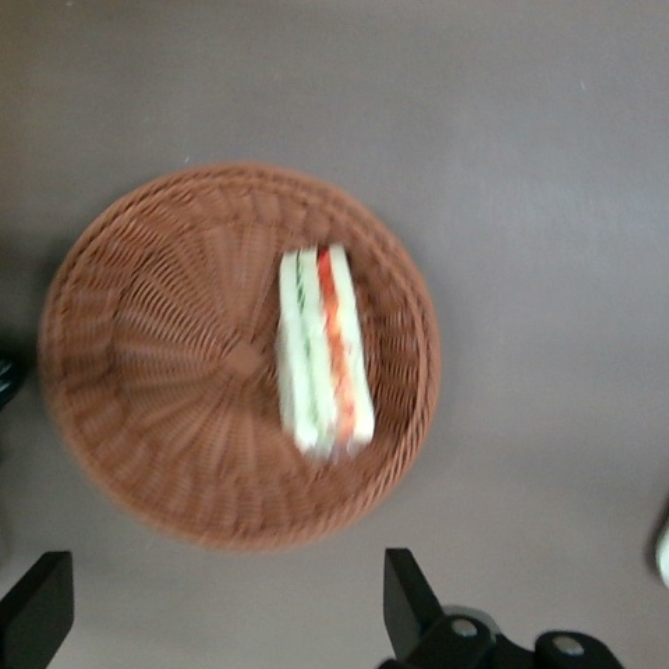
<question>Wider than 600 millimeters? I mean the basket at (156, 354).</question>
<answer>no</answer>
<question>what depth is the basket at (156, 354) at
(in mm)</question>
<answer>approx. 431 millimeters</answer>
